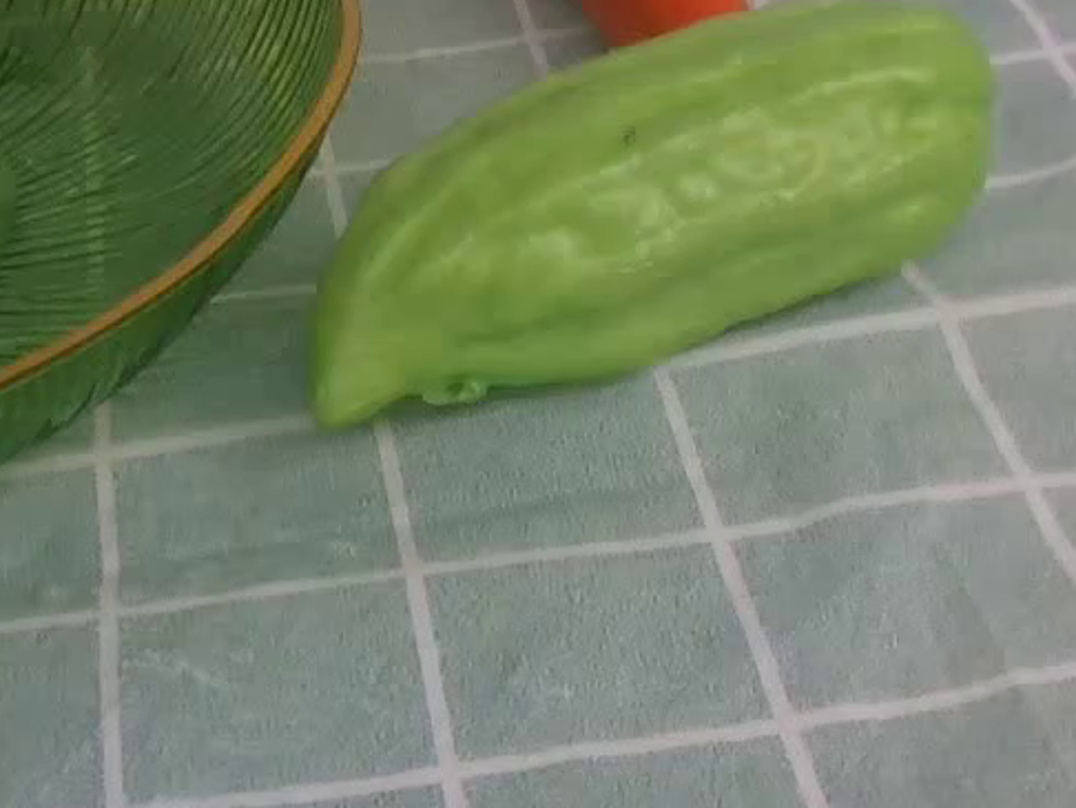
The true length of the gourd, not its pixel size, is 5 inches.
